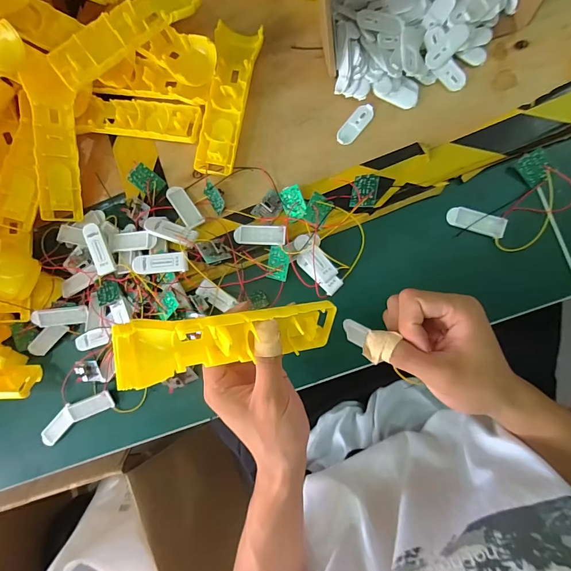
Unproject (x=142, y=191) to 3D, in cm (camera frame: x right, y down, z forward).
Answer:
(-16.2, -10.7, 40.8)

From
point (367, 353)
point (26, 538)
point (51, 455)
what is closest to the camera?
point (367, 353)

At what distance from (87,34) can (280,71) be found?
0.20m

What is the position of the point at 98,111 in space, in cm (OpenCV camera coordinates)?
(-21.8, -20.3, 42.0)

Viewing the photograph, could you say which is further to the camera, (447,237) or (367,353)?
(447,237)

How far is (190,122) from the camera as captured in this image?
0.40 metres

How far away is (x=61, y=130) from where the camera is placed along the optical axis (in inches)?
15.56

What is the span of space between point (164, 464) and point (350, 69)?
72.7cm

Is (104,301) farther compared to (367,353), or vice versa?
(104,301)

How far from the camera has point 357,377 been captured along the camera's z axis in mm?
558

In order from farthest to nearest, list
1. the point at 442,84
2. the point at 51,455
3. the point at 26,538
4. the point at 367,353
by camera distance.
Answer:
the point at 26,538
the point at 51,455
the point at 442,84
the point at 367,353

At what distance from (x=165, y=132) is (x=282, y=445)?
35.0cm

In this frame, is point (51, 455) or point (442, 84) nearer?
point (442, 84)

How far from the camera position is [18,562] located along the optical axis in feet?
3.19

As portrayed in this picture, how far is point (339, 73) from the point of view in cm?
37.9

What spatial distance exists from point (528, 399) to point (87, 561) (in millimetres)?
669

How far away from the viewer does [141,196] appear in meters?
0.42

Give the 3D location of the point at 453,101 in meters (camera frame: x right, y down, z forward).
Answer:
(0.178, -0.195, 0.381)

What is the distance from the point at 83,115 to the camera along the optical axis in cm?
41.7

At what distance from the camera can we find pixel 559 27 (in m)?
0.38

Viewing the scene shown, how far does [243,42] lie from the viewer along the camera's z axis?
0.40m

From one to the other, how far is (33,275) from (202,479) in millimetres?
545

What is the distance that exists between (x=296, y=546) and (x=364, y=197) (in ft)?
1.10
